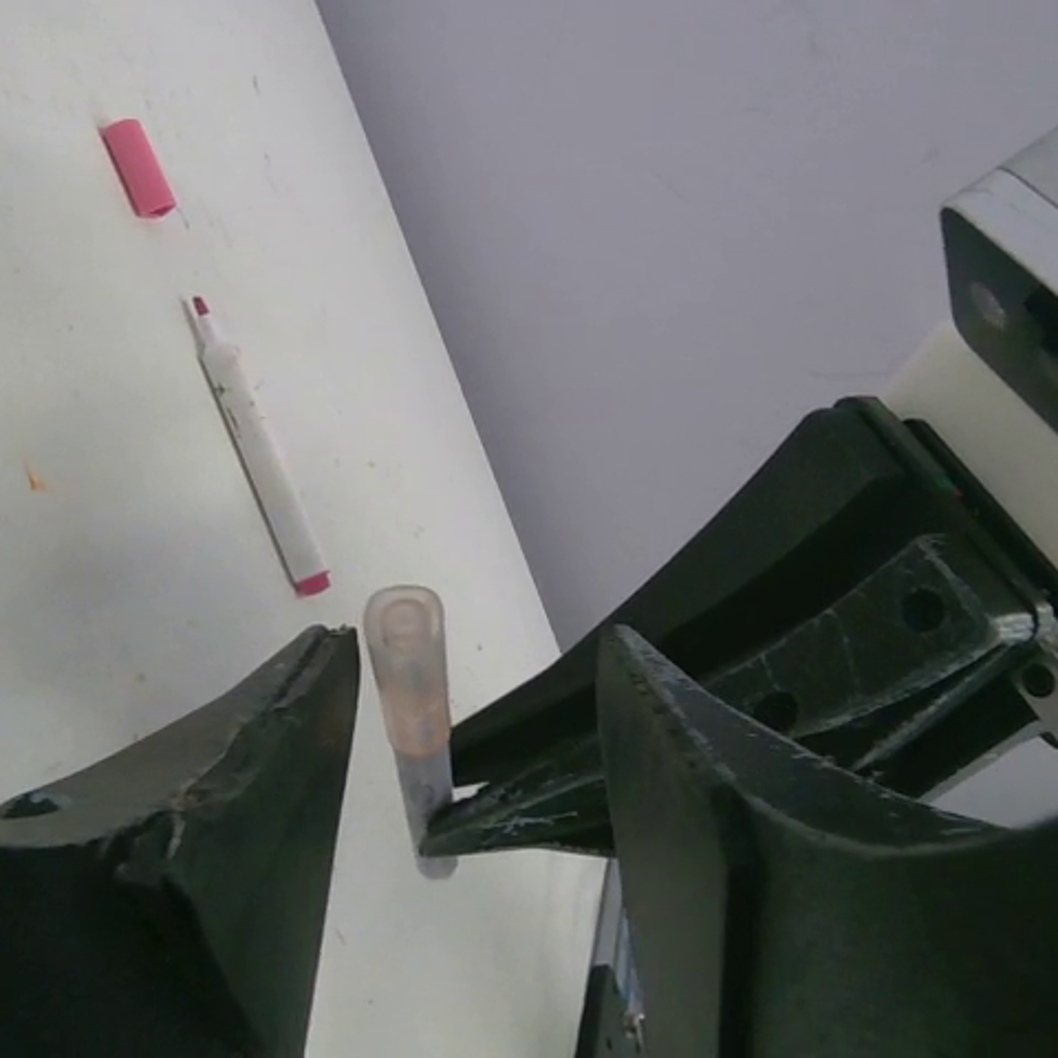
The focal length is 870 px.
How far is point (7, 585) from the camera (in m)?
0.20
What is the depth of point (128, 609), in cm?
22.9
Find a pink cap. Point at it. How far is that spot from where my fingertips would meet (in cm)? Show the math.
Where the fingertips would meet: at (473, 642), depth: about 14.9 cm
Pink cap: at (131, 153), depth: about 28.9 cm
Ahead = object depth - fingertip depth = 28.9 - 14.9 = 14.0 cm
Right of the fingertips: about -11.5 cm
Down from the fingertips: about -14.8 cm
Straight-line distance = sqrt(ahead^2 + right^2 + down^2) = sqrt(14.0^2 + (-11.5)^2 + (-14.8)^2) = 23.4 cm
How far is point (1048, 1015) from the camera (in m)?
0.04
